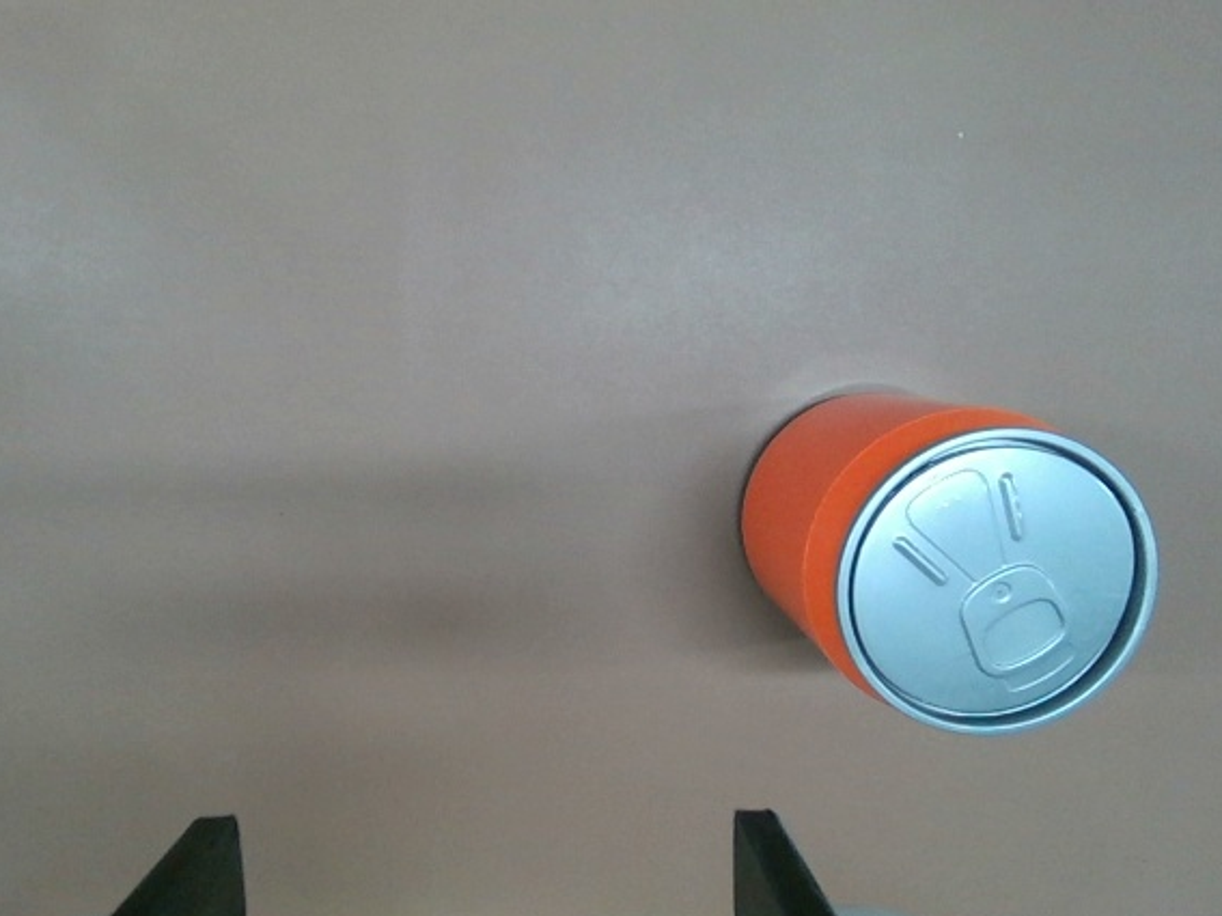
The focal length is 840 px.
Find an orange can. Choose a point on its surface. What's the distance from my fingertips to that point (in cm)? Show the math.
Where the fingertips would meet: at (489, 824), depth ≈ 16.4 cm
Orange can: at (962, 554), depth ≈ 43.0 cm
Ahead = object depth − fingertip depth = 43.0 − 16.4 = 26.6 cm
Right of the fingertips ≈ 22.7 cm
Down from the fingertips ≈ -4.2 cm
Straight-line distance = √(ahead² + right² + down²) = √(26.6² + 22.7² + (-4.2)²) = 35.2 cm
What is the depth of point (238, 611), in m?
0.653
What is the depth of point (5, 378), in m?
0.621
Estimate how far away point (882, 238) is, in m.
0.584
